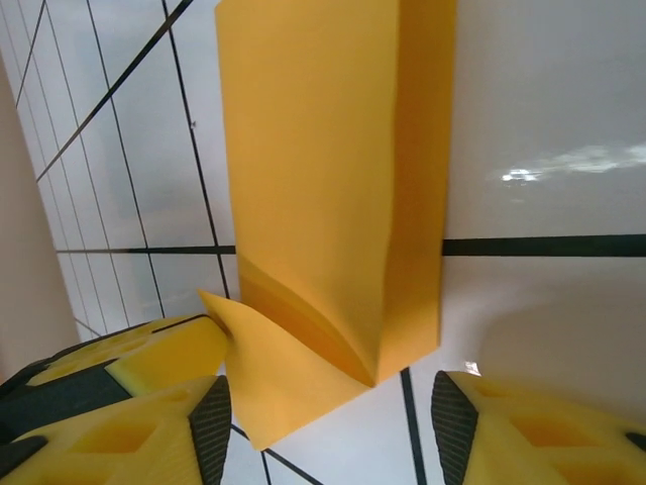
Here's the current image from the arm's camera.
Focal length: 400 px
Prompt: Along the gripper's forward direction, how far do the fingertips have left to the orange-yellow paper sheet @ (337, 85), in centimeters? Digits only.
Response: 4.0

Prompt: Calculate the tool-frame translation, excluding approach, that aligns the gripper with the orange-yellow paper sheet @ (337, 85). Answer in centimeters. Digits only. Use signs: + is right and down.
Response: [0.2, -6.4]

